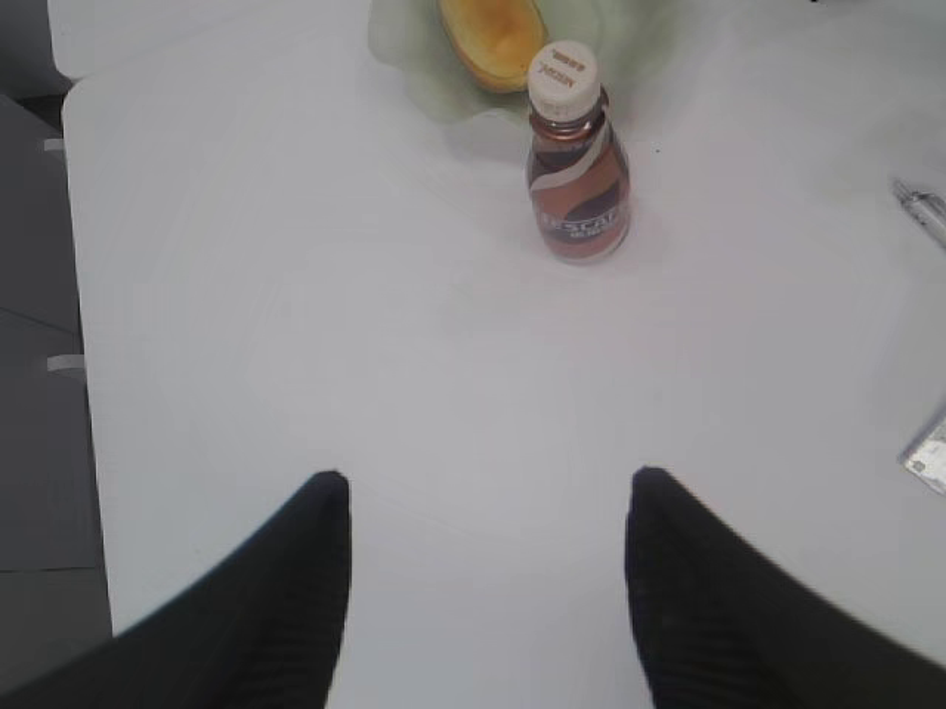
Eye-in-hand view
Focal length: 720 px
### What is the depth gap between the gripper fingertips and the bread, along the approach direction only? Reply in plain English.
Looks like 0.392 metres.

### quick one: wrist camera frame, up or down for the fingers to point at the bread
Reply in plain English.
Head up to aim at the bread.

